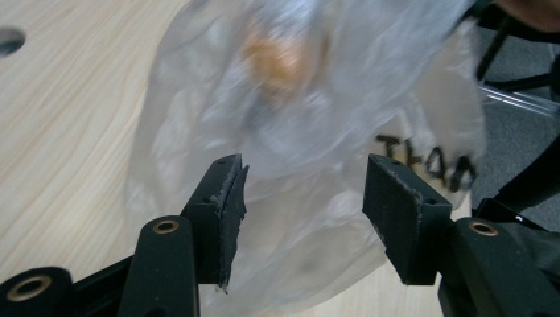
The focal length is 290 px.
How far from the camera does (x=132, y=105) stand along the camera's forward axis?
28.9cm

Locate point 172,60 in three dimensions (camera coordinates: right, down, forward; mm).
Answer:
(-119, -109, 315)

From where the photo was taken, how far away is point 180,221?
70 millimetres

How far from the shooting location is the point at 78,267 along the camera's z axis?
216mm

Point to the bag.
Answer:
(311,105)

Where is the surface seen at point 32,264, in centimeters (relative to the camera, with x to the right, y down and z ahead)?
(-18.6, 8.0, 21.4)

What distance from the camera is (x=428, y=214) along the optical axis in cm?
7.1

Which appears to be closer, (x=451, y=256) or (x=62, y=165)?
(x=451, y=256)

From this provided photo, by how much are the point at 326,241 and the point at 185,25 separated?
29.1 centimetres

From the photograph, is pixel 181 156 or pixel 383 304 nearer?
pixel 383 304

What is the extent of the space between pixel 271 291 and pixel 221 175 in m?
0.164

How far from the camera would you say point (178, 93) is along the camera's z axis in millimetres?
294

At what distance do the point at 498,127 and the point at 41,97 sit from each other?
143.9 centimetres

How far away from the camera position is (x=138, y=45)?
32.9 centimetres

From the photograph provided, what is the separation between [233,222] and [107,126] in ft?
0.812

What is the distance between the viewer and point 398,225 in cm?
8.2

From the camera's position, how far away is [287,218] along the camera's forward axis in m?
0.247

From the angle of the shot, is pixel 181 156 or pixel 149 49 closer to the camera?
pixel 181 156
